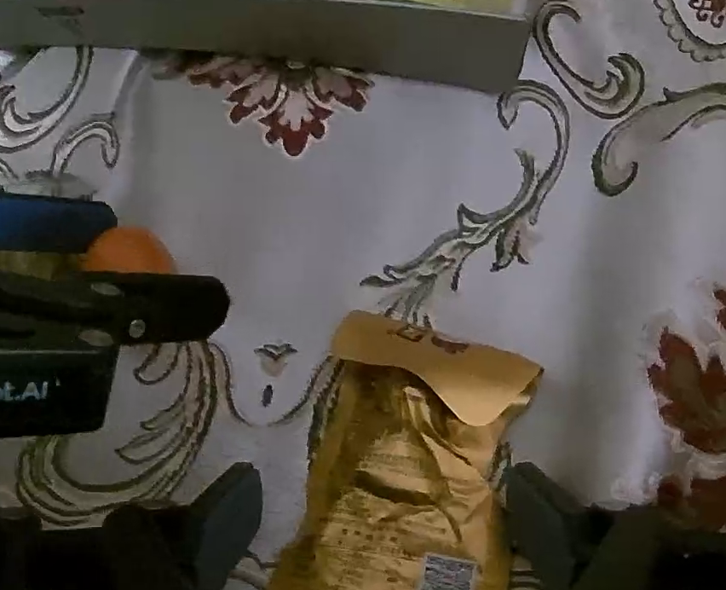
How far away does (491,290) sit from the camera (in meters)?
0.212

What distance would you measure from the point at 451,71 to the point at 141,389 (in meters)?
0.157

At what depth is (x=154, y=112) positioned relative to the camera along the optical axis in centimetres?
24.5

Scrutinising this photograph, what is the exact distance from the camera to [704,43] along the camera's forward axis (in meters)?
0.219

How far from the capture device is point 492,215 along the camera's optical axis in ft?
0.750

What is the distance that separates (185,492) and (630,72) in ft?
0.768

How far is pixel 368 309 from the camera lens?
218 mm

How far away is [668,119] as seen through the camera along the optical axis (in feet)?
0.711

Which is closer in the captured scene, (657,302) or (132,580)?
(132,580)

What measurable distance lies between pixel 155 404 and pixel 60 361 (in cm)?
9.6

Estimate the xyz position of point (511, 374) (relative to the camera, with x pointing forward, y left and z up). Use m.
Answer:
(0.176, -0.042, -0.022)

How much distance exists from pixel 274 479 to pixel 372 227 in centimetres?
9.6

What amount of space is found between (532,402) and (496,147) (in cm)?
10.2

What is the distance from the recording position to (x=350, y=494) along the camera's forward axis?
6.42 inches

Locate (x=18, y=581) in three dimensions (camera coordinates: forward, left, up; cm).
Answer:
(6.5, 4.3, -3.5)

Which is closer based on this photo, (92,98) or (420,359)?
(420,359)

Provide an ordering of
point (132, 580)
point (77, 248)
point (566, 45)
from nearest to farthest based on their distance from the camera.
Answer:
point (132, 580), point (77, 248), point (566, 45)

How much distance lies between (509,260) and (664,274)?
0.189 feet

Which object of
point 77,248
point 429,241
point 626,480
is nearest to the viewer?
point 626,480

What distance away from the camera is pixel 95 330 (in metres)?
0.124

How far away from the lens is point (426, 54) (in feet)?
0.728

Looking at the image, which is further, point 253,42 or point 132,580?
point 253,42

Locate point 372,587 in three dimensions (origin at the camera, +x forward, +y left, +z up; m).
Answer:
(0.141, -0.002, -0.070)
